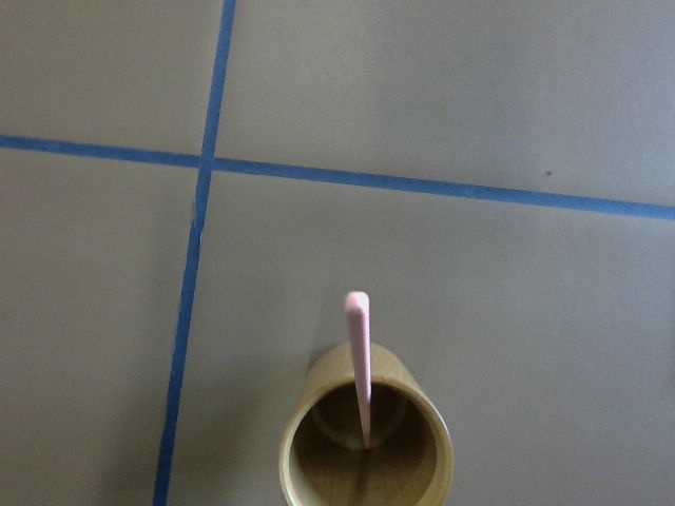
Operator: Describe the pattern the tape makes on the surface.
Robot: Blue lines crossing each other
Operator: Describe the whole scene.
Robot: A tan, round cup holding a thin pink stick sits on a plain grayish surface, seen from above. Two strips of blue tape cross on the surface to the upper left of the cup. The rest of the surface is mostly bare.
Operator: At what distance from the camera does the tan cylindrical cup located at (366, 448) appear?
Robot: Approx. 12.7 in
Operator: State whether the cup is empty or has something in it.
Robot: The cup has a slim pink stick standing in it.
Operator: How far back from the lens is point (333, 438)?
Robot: Approx. 13.0 in
